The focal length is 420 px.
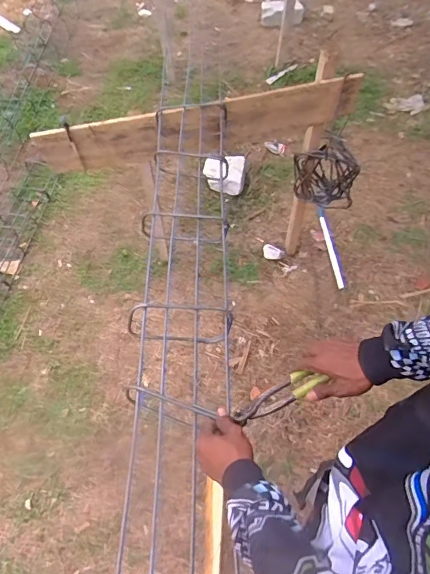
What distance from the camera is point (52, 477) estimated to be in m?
1.40

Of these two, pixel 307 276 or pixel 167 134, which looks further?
pixel 307 276

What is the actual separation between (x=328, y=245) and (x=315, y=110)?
74.5cm

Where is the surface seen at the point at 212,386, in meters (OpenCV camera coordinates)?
(-0.013, 0.359, 1.539)

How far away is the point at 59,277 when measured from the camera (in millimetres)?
1844

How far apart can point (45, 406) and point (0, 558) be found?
46.2cm

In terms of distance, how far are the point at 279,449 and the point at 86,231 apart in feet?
4.27

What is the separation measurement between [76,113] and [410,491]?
263.4cm

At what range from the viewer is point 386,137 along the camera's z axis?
2.22 metres

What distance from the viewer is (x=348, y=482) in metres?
0.45

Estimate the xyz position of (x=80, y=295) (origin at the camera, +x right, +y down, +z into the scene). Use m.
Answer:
(-0.582, 0.032, 1.786)

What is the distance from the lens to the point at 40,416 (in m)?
1.49

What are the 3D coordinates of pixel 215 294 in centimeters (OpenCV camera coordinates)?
(-0.2, 2.7, 177.4)

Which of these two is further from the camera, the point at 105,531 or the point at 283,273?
the point at 283,273

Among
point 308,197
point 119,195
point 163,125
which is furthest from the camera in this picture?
point 119,195

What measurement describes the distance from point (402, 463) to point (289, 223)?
1.64 metres

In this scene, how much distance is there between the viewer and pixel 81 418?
149.1cm

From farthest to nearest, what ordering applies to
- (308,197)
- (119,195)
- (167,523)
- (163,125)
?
(119,195) → (308,197) → (167,523) → (163,125)

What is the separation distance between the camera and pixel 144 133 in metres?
1.21

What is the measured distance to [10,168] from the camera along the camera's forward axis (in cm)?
222.1

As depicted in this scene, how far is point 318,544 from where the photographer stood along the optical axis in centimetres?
51.0

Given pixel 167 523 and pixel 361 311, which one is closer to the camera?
pixel 167 523

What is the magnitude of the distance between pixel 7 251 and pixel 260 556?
179.2cm
